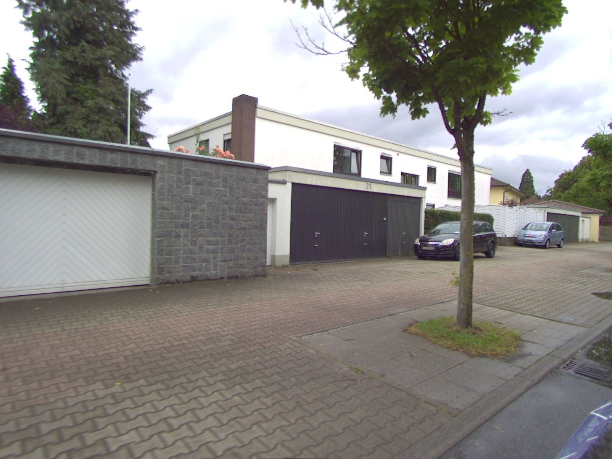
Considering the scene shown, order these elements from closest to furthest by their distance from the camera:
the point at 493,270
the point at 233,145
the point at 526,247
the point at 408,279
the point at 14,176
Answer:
the point at 14,176 < the point at 408,279 < the point at 493,270 < the point at 233,145 < the point at 526,247

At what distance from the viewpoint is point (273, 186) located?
11.3 metres

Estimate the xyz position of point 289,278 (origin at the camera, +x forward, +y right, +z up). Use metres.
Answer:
(8.26, -0.37, -1.03)

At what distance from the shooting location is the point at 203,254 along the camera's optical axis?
24.2 feet

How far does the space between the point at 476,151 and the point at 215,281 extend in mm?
5062

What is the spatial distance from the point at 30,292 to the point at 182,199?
9.05 feet

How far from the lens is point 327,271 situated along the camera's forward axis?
9.49m

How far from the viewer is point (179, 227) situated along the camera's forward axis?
701 centimetres

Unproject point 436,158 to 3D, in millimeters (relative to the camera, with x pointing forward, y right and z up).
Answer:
(28998, 9908, 5217)

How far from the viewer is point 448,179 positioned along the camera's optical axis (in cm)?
3050

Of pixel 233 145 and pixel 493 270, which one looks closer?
pixel 493 270

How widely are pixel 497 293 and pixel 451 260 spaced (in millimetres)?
5533

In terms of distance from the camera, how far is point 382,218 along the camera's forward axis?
15.0 m

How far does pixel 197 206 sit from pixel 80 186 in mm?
1976

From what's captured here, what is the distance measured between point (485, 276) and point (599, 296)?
238 cm

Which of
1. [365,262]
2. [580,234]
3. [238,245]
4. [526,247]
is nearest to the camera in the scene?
[238,245]

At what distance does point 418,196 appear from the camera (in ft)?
54.4

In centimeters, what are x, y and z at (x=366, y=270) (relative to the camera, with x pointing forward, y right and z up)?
(1015, 161, -104)

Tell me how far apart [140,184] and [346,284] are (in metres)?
4.45

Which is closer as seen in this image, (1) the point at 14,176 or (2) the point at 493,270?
(1) the point at 14,176

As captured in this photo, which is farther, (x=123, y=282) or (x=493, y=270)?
(x=493, y=270)

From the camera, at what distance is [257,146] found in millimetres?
18103

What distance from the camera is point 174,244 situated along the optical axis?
22.9 ft
